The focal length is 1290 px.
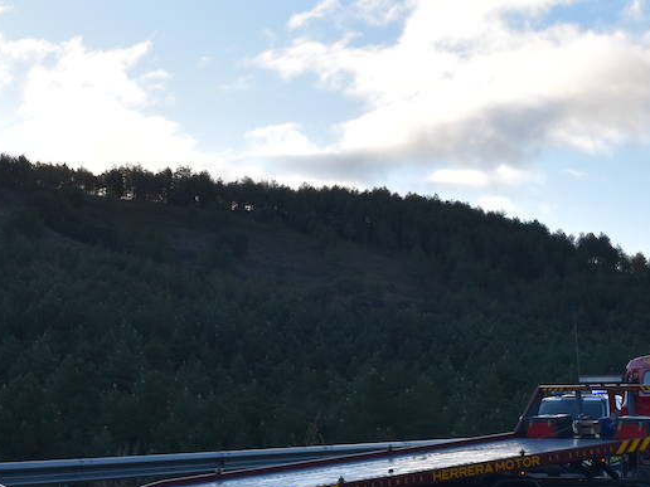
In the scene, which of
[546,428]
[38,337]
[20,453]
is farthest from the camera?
[38,337]

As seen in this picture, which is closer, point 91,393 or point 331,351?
point 91,393

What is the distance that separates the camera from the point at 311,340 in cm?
5560

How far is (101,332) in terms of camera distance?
152ft

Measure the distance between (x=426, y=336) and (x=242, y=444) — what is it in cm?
3698

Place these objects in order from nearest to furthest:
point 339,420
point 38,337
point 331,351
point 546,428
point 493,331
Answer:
point 546,428, point 339,420, point 38,337, point 331,351, point 493,331

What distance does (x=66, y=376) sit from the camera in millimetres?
31235

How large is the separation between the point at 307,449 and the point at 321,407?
15.1 metres

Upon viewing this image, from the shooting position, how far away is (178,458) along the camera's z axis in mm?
17679

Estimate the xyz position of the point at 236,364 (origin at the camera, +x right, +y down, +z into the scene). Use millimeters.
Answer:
(-3244, 4397, 46827)

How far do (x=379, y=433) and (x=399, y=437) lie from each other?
2.03ft

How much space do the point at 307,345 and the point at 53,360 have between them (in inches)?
701

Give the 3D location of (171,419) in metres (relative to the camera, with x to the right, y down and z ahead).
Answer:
(-3.29, 3.78, 27.56)

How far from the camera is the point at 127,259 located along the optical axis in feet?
233

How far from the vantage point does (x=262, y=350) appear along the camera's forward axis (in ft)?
169

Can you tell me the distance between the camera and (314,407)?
111 feet

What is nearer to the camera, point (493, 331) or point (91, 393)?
point (91, 393)

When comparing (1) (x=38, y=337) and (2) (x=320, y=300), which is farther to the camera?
(2) (x=320, y=300)

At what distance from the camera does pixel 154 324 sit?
164 ft

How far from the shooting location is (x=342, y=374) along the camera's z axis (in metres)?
50.2

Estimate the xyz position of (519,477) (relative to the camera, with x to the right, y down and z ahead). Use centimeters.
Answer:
(195, 236, 1318)

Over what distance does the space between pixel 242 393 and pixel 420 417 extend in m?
4.31

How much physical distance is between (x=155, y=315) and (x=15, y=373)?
13800 millimetres
